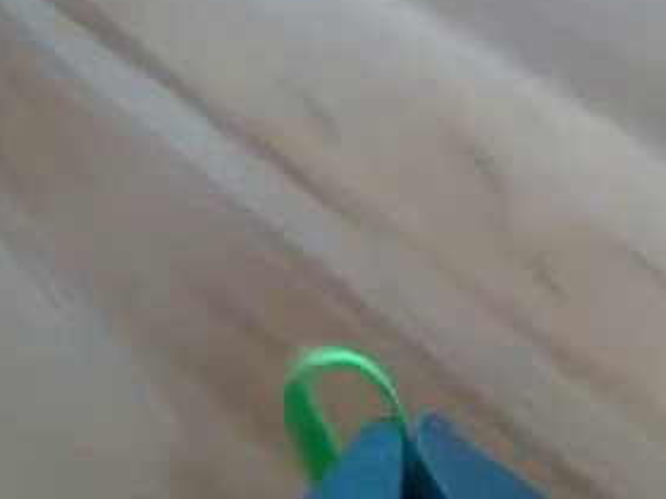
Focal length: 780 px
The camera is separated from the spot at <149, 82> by 16 centimeters.
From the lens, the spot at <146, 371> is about 14 centimeters away.
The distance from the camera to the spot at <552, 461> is 13 centimeters.
